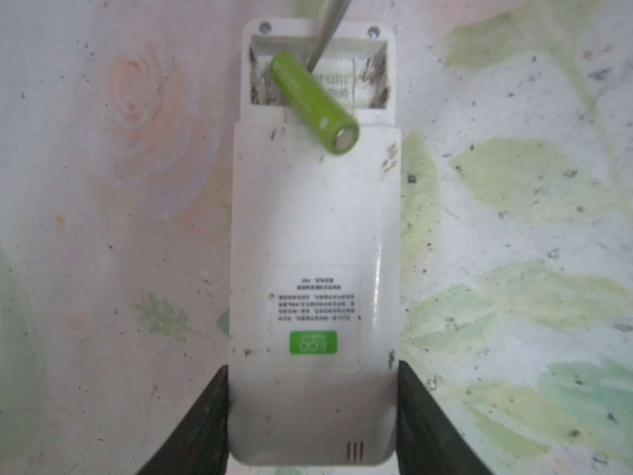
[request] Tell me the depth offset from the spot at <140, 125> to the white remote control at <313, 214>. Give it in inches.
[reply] Close to -1.9 in.
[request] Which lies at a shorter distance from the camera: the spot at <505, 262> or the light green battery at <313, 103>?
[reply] The light green battery at <313, 103> is nearer.
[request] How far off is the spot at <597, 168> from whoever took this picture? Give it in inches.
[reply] 3.5 in or so.
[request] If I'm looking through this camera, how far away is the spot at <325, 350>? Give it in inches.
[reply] Maybe 3.3 in.
